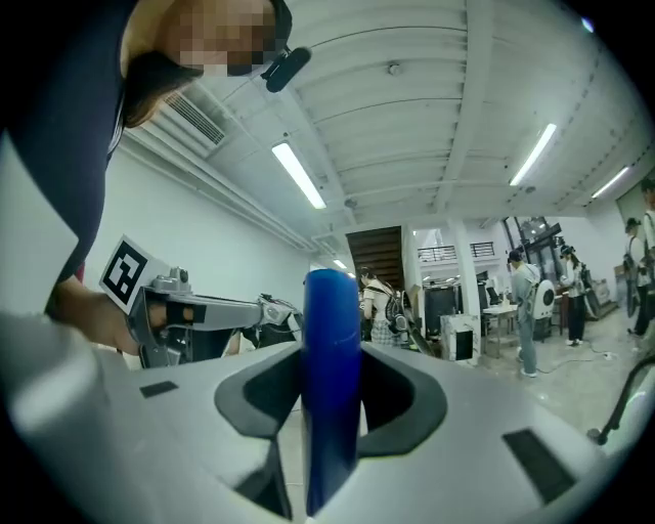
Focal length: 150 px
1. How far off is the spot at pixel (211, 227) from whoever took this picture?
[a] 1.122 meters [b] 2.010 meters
[b] 2.010 meters
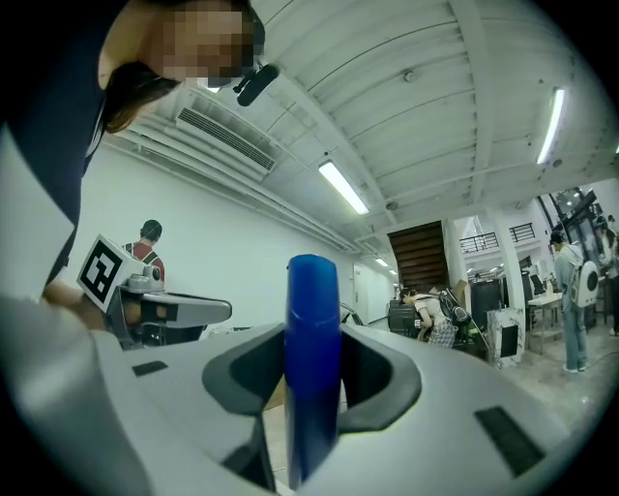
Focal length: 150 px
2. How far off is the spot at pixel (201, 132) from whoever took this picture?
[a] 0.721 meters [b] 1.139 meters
[b] 1.139 meters
